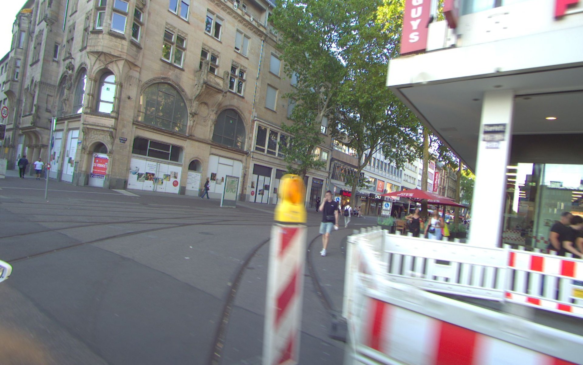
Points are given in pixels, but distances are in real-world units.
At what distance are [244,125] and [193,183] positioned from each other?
829 centimetres

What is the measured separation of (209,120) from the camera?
91.8 feet

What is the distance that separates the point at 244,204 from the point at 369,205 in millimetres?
32261

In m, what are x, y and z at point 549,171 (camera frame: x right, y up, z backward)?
(7.18, 0.51, -8.40)

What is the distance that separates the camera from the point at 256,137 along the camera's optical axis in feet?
107

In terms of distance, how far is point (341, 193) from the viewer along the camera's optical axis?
158 ft

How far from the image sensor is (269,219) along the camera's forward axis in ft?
66.3

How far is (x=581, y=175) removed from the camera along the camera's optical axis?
801cm

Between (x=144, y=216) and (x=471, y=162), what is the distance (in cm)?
1475

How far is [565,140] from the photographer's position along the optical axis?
27.1 feet

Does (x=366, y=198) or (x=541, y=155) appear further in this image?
(x=366, y=198)

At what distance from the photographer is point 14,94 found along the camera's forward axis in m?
36.6

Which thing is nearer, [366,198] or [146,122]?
[146,122]

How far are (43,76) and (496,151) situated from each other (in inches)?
1391

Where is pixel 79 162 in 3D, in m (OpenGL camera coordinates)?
(-15.26, 1.91, -21.47)

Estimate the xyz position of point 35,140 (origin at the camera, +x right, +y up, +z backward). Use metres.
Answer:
(-24.97, 4.70, -29.03)

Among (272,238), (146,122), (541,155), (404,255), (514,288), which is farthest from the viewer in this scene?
(146,122)

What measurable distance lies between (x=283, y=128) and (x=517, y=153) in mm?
23689

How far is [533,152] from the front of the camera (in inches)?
340

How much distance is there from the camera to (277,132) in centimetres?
3529

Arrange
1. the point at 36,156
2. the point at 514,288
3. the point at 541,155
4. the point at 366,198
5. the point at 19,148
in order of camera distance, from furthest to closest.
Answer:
1. the point at 366,198
2. the point at 19,148
3. the point at 36,156
4. the point at 541,155
5. the point at 514,288

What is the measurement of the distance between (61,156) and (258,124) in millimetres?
17866
